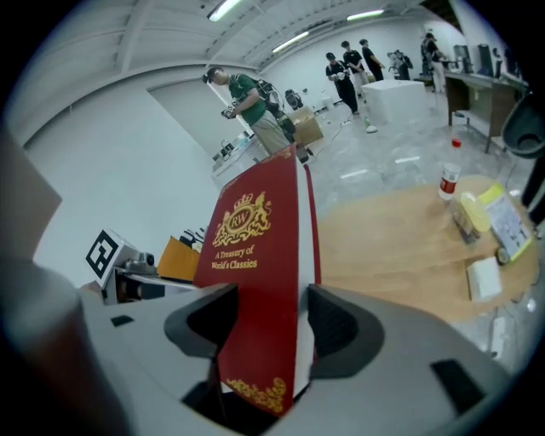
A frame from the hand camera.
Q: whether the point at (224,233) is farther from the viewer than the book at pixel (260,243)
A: Yes.
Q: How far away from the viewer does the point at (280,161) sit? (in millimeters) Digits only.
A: 154
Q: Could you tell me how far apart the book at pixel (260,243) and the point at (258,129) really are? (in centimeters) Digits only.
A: 172.6
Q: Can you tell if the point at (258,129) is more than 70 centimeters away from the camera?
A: Yes.
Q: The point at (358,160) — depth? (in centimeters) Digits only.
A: 129.4
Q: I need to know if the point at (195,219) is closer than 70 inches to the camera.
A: Yes.
